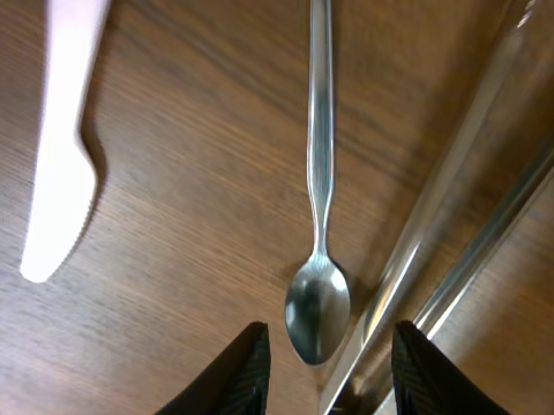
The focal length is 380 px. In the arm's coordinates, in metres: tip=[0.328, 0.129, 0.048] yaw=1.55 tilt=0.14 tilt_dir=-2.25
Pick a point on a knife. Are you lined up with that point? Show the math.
Knife: at (64, 189)
Where the gripper would land: (347, 241)
Offset right in the picture ≈ -0.115 m
Offset up in the picture ≈ 0.018 m
Picture right, in the arm's axes = (cos(yaw), sin(yaw)) = (cos(1.55), sin(1.55)) = (0.021, 1.000)
Picture up, in the arm's axes = (-sin(yaw), cos(yaw)) = (-1.000, 0.021)
Move = offset right × picture right + offset up × picture up = -0.115 × (0.021, 1.000) + 0.018 × (-1.000, 0.021) = (-0.020, -0.115) m
New position = tip + move = (0.328, 0.129) + (-0.020, -0.115) = (0.308, 0.014) m
Distance to move = √((-0.020)² + (-0.115)²) = 0.117 m
Lined up (within 0.02 m)? 0.117 ≥ 0.02, so no
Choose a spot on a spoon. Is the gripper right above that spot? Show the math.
Spoon: at (317, 295)
Where the gripper would land: (347, 241)
Offset right in the picture ≈ -0.012 m
Offset up in the picture ≈ -0.023 m
Picture right, in the arm's axes = (cos(yaw), sin(yaw)) = (cos(1.55), sin(1.55)) = (0.021, 1.000)
Picture up, in the arm's axes = (-sin(yaw), cos(yaw)) = (-1.000, 0.021)
Move = offset right × picture right + offset up × picture up = -0.012 × (0.021, 1.000) + (-0.023) × (-1.000, 0.021) = (0.023, -0.012) m
New position = tip + move = (0.328, 0.129) + (0.023, -0.012) = (0.351, 0.117) m
Distance to move = √(0.023² + (-0.012)²) = 0.026 m
Lined up (within 0.02 m)? 0.026 ≥ 0.02, so no
